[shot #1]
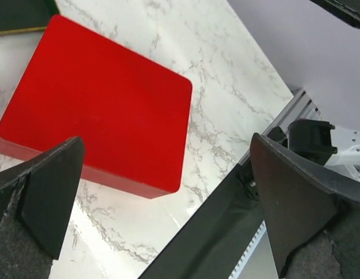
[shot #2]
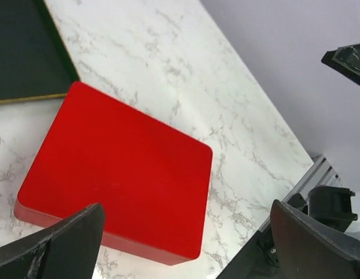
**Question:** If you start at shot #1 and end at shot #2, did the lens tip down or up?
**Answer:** up

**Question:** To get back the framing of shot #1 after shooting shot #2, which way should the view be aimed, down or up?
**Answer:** down

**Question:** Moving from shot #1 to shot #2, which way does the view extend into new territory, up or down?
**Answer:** up

